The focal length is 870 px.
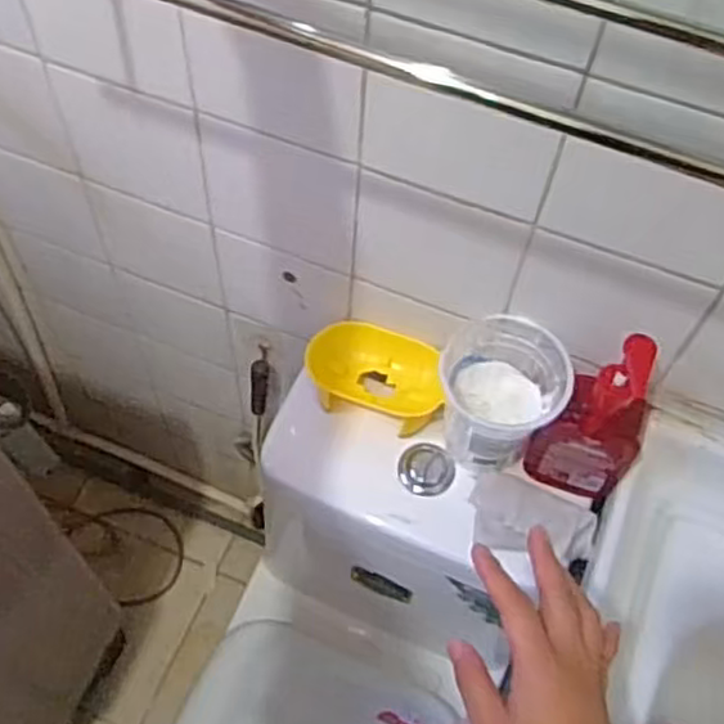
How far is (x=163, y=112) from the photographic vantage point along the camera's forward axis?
790 millimetres

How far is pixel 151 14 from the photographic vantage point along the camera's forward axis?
699 millimetres

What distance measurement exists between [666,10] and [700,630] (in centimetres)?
62.0

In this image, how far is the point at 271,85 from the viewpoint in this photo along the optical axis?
0.709 metres

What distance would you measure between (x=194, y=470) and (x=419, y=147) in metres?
1.007

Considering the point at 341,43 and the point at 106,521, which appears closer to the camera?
the point at 341,43

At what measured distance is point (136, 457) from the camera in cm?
164.4

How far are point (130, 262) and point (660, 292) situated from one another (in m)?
0.612

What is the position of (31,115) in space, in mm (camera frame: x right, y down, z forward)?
(-329, -244, 860)

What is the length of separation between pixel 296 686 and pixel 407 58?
761mm

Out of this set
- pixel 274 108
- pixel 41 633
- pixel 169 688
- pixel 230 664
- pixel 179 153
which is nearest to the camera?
pixel 274 108

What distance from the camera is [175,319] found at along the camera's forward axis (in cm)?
114.6

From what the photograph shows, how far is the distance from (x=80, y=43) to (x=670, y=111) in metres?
0.491

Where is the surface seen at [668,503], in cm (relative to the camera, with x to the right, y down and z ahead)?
(30.2, 14.1, 86.2)

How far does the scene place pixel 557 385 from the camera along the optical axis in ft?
2.671

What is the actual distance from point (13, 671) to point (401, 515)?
0.703m

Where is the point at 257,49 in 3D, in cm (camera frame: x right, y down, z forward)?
(-8.2, -24.4, 68.7)

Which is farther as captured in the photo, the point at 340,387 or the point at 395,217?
the point at 340,387

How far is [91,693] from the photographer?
1452mm

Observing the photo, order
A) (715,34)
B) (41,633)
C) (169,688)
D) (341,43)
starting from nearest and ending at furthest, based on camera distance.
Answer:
(715,34) → (341,43) → (41,633) → (169,688)

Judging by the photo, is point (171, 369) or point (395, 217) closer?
point (395, 217)

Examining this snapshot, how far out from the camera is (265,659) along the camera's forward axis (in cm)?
105.9

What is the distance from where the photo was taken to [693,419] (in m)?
0.835
